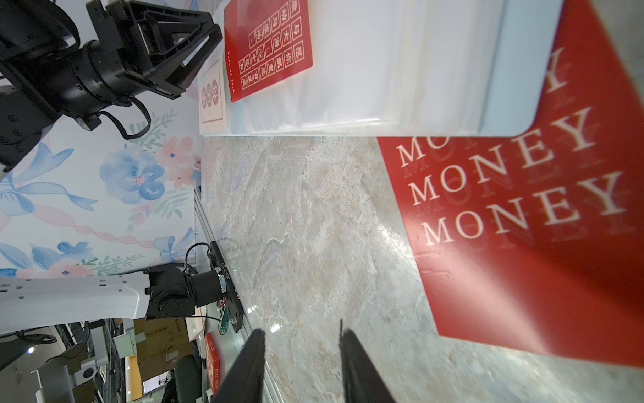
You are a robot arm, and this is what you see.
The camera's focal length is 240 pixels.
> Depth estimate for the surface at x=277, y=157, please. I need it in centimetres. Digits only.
27.0
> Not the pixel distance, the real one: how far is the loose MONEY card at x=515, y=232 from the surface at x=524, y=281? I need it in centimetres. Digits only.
2.0
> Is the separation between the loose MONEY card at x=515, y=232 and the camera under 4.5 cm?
no
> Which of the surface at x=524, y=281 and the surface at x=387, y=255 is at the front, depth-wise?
surface at x=524, y=281
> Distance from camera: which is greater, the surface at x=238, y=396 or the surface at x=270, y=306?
surface at x=270, y=306
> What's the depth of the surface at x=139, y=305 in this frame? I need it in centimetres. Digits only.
39.0
